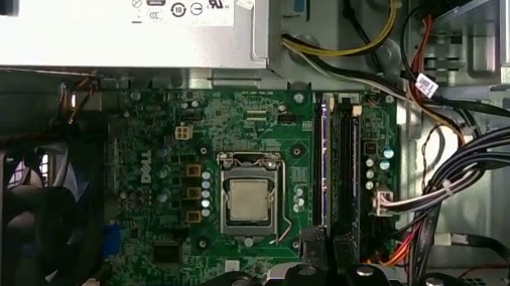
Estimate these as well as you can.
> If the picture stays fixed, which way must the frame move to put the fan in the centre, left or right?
left
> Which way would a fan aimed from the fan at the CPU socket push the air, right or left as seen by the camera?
right
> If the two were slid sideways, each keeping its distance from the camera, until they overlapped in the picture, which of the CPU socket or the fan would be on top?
the fan
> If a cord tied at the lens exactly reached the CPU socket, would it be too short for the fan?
no
